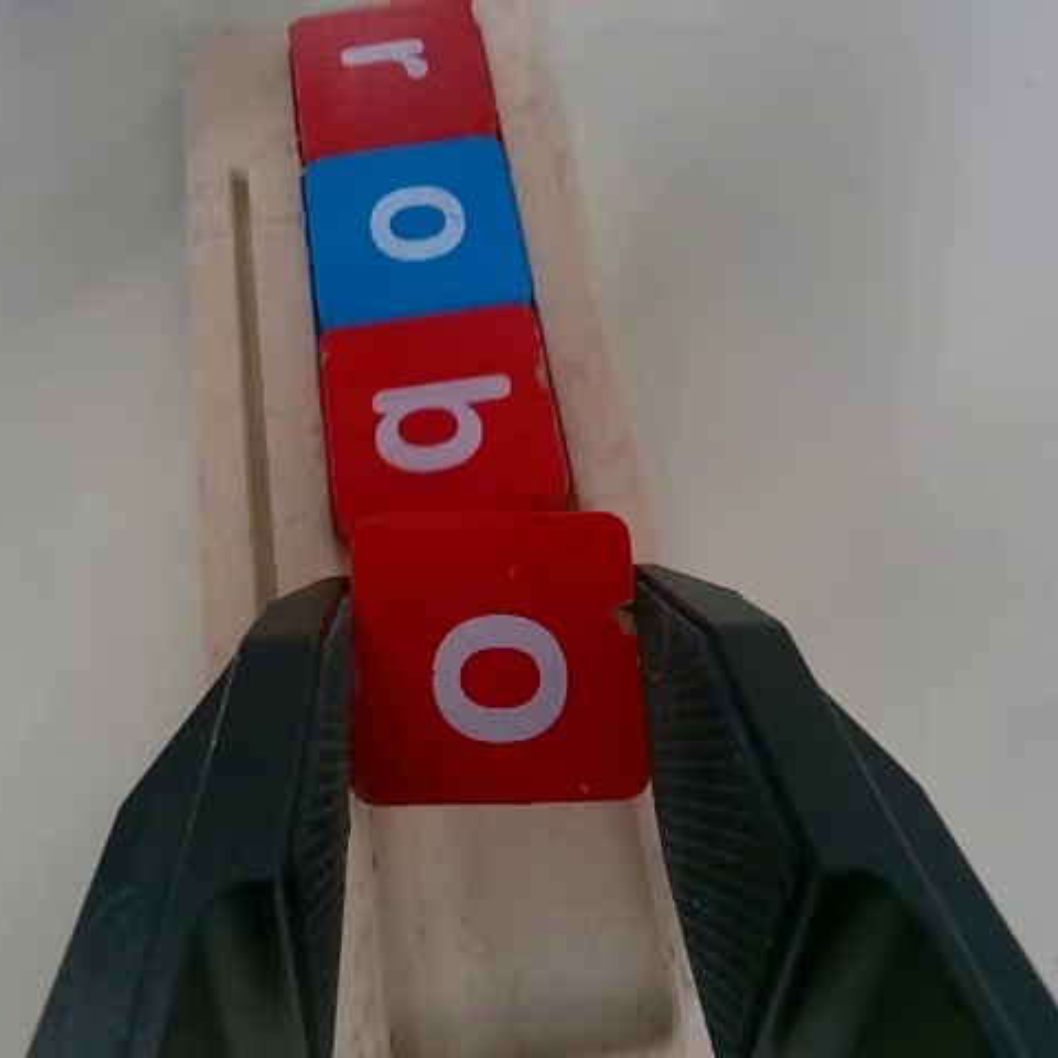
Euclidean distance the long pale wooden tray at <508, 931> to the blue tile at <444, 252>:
9 cm
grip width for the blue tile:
3 cm
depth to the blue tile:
12 cm
